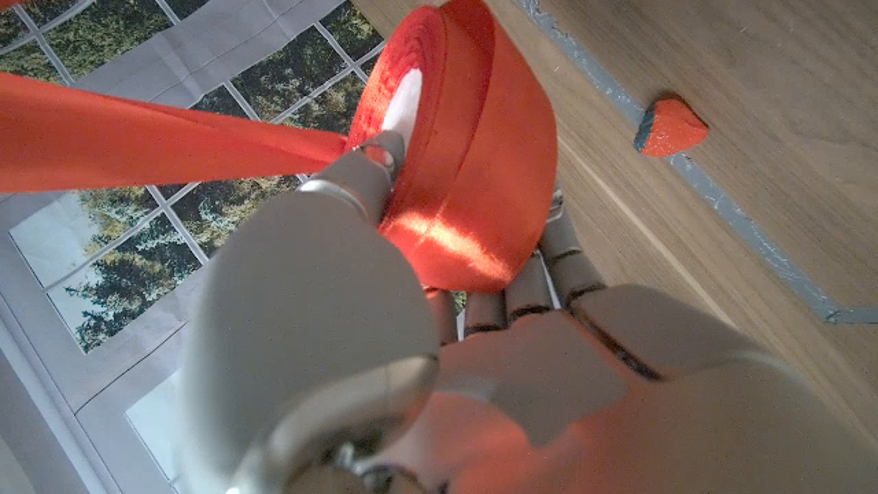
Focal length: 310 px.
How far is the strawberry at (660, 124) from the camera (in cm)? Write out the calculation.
Real size ≈ 4.4 cm
Edges: (647, 110), (683, 150)
Apparent size = √((683 - 647)² + (150 - 110)²) = 54 px
Distance from the camera = focal length × real size / apparent size = 310 × 4.4 / 54 = 25.3 cm
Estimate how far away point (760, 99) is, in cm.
22.0
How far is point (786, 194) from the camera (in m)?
0.24
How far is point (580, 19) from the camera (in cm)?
28.2
